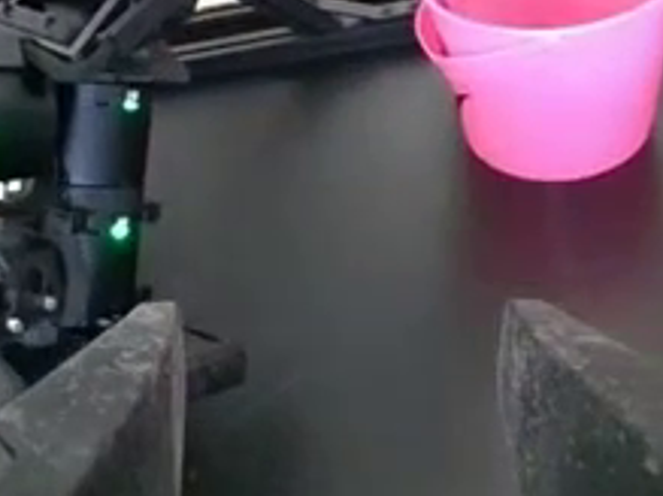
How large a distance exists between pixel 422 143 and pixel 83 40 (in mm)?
291

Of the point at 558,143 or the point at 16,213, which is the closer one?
the point at 16,213

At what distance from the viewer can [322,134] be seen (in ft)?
2.164

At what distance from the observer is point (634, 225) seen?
0.552 metres

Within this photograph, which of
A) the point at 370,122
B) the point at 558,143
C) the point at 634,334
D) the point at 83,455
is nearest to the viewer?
the point at 83,455

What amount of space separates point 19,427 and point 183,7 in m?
0.357

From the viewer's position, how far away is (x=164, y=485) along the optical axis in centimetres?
9.1

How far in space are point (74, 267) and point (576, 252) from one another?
274 mm

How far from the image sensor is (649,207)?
559 mm

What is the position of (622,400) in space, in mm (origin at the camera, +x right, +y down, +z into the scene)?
(23, 12, 82)

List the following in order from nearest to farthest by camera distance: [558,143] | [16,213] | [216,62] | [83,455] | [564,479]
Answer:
[83,455] → [564,479] → [16,213] → [558,143] → [216,62]

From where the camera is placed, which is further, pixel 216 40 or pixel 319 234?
pixel 216 40

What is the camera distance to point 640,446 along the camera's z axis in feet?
0.256

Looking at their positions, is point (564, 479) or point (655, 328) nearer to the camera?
point (564, 479)

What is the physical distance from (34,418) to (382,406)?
0.429 m

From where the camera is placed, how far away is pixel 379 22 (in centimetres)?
70.7

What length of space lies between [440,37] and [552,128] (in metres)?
0.080

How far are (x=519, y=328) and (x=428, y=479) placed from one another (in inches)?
14.70

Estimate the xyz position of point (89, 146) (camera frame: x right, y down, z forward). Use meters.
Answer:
(-0.103, -0.043, 0.408)

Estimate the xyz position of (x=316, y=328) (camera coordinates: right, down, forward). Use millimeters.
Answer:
(-10, 43, 537)

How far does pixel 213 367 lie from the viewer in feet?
1.349

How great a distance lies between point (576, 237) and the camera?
0.552m

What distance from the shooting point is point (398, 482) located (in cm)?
46.3
